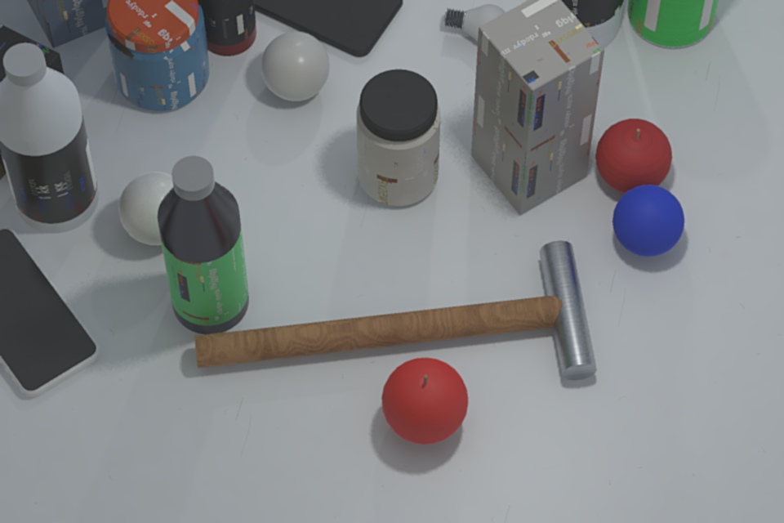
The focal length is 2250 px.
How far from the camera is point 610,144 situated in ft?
5.846

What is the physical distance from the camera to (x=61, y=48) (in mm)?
1889

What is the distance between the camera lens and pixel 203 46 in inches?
71.78

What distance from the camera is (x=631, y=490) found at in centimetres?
168.7

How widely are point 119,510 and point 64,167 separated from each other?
0.267 metres

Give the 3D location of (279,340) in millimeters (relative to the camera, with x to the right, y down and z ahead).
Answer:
(-86, 60, 1722)

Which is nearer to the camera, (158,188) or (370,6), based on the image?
(158,188)

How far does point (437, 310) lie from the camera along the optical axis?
1736 millimetres

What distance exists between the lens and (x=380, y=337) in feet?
5.670

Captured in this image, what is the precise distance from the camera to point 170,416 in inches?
67.60

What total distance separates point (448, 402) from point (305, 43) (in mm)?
343

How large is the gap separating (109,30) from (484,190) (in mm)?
328

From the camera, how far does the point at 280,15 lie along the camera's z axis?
1896 mm

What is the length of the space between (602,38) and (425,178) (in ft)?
0.694

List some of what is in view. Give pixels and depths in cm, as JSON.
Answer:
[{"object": "ball", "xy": [295, 66], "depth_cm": 181.7}, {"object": "box", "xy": [535, 101], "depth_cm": 166.9}]

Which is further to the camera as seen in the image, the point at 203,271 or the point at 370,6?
the point at 370,6

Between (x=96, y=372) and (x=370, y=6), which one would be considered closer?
(x=96, y=372)

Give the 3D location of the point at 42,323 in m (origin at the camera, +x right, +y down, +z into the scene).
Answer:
(-0.272, 0.048, 1.748)
